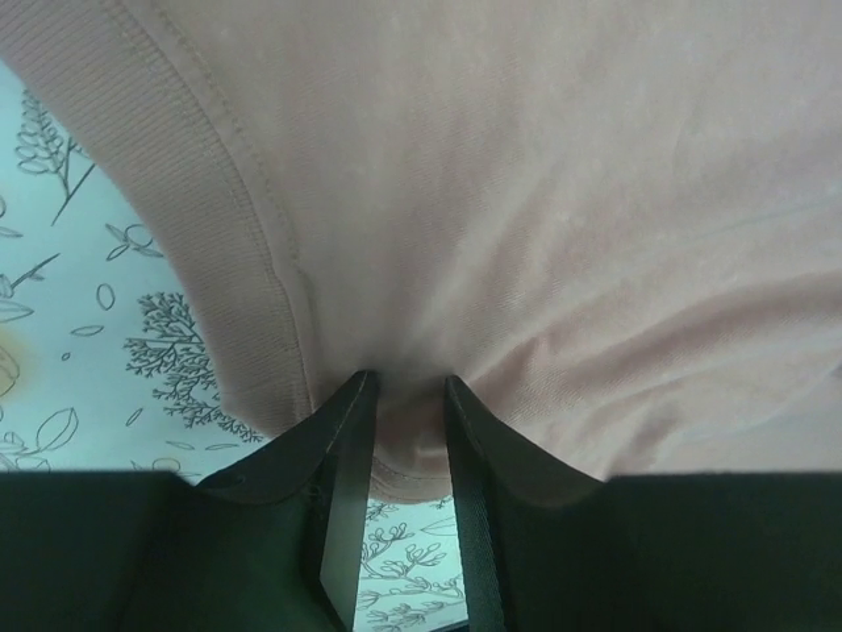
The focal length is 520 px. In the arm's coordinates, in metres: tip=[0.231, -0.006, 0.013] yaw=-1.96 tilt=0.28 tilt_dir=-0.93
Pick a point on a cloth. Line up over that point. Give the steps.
Cloth: pixel (566, 204)
Spot straight below the gripper: (405, 379)
Gap right in the picture ≈ 0.042 m
Gap up in the picture ≈ 0.050 m
Picture right, in the arm's axes = (cos(yaw), sin(yaw)) = (cos(-1.96), sin(-1.96)) = (-0.379, -0.925)
Picture up, in the arm's axes = (-sin(yaw), cos(yaw)) = (0.925, -0.379)
Move = gap right × picture right + gap up × picture up = 0.042 × (-0.379, -0.925) + 0.050 × (0.925, -0.379) = (0.030, -0.058) m
Goal = tip + move = (0.231, -0.006) + (0.030, -0.058) = (0.261, -0.064) m
Distance to move = √(0.030² + (-0.058)²) = 0.065 m
Lined up before the move (within 0.02 m)? 0.065 ≥ 0.02, so no
